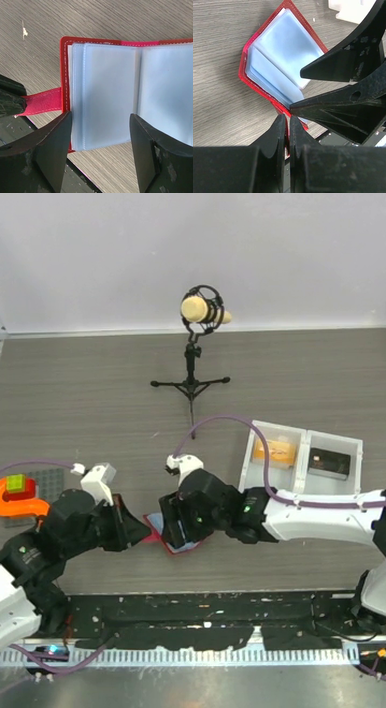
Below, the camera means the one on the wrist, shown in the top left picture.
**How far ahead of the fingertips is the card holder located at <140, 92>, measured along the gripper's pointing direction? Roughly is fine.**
About 3 cm, forward only.

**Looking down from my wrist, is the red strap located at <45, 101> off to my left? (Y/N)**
Y

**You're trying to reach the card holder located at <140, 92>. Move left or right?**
Right for the card holder located at <140, 92>.

